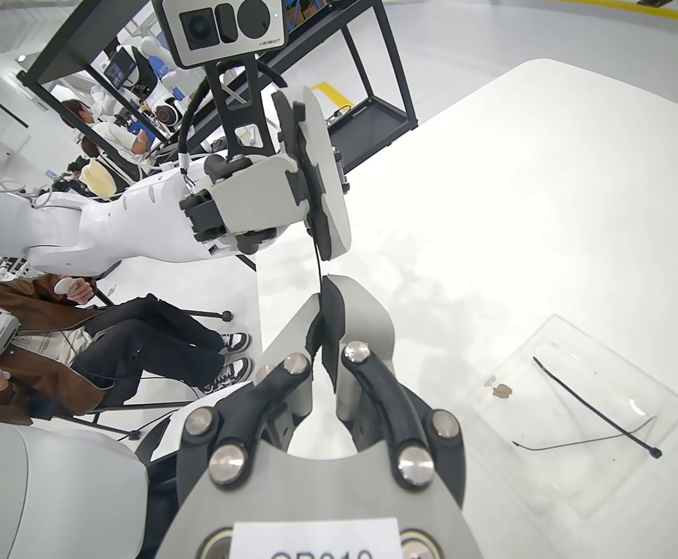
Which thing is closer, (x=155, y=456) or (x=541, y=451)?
(x=541, y=451)

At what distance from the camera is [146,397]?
128.2 centimetres

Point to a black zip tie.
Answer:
[318,264]

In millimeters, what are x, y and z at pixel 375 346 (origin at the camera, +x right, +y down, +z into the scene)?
(15, 27, 88)

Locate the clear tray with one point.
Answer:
[571, 476]

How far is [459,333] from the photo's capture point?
0.245 meters

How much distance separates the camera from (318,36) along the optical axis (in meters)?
0.616

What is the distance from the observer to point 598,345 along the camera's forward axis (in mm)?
186

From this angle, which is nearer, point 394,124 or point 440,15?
point 394,124

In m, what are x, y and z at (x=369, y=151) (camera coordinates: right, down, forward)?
(0.129, -0.405, 0.873)

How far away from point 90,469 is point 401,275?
0.492 m

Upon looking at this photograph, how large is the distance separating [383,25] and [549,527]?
88.1 cm

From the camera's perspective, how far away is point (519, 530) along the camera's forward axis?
156 mm

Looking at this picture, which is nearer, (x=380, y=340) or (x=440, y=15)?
(x=380, y=340)

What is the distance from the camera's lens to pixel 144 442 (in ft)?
2.425

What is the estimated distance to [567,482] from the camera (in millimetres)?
157

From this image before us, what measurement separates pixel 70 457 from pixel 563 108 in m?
0.806

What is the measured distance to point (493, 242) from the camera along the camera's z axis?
27.3 cm

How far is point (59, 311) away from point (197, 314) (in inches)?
20.00
